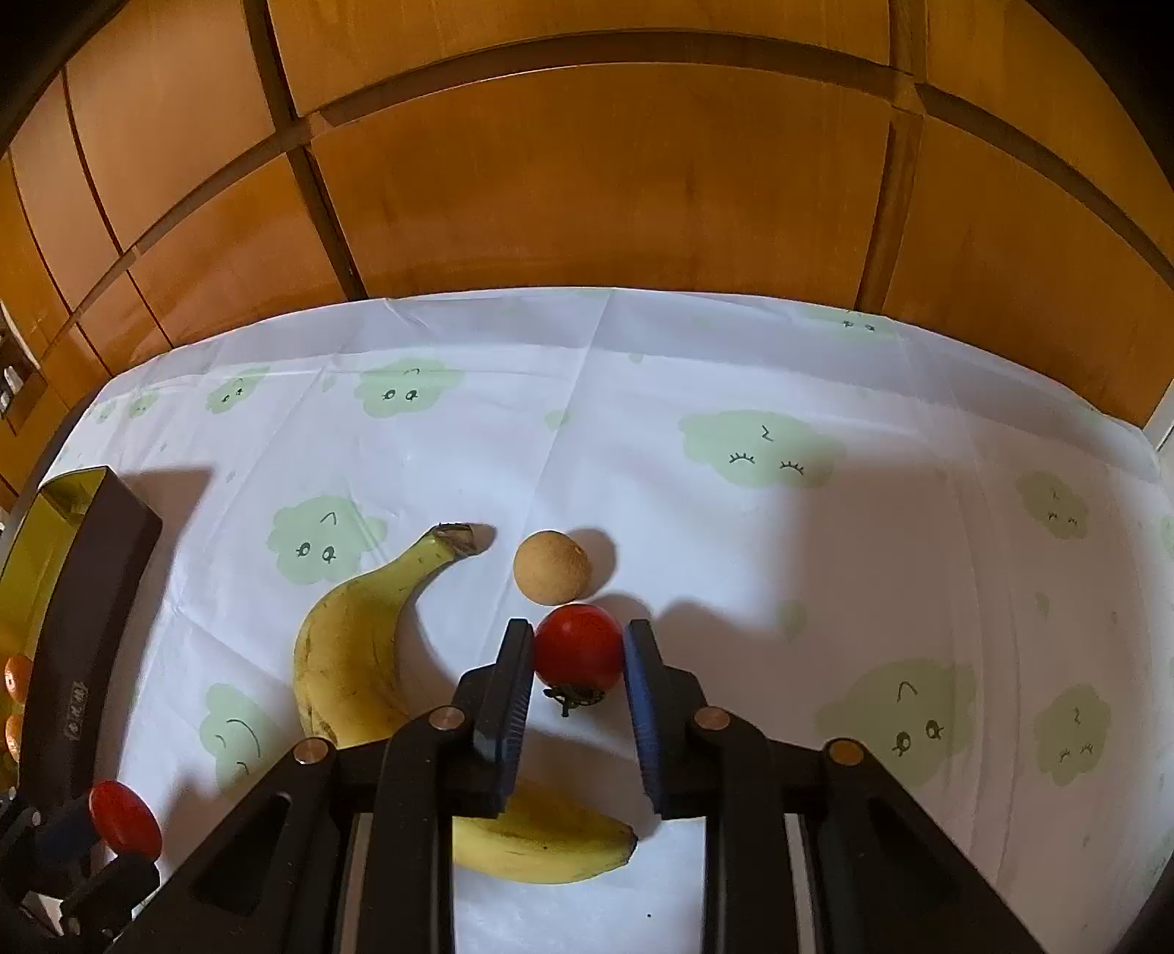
Looking at the picture, what's the actual width of the tan ball at column 552, row 568? 0.025 m.
I want to know how far the tan ball at column 552, row 568 is from the cherry tomato at column 577, row 641. 0.026 m.
